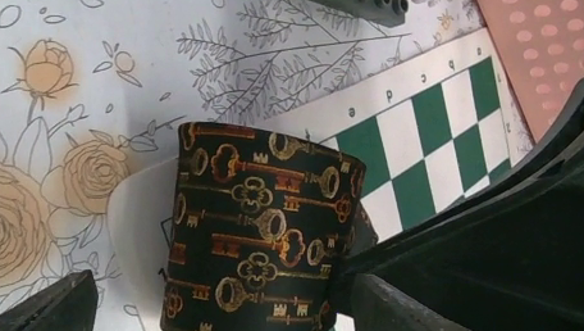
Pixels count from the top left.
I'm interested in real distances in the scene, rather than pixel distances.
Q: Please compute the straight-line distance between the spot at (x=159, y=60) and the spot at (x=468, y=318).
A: approx 14.3cm
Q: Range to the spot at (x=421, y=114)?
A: The spot at (x=421, y=114) sits about 34.4cm away.
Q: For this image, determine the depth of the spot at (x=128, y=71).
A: Somewhere near 20.2cm.
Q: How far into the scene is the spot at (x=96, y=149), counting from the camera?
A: The depth is 19.0cm.
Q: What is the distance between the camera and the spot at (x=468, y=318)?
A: The spot at (x=468, y=318) sits about 17.6cm away.
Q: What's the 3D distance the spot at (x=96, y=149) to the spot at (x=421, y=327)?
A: Best guess: 13.3cm.
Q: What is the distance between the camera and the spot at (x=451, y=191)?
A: About 36.4cm.
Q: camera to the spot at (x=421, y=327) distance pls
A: Estimated at 10.2cm.
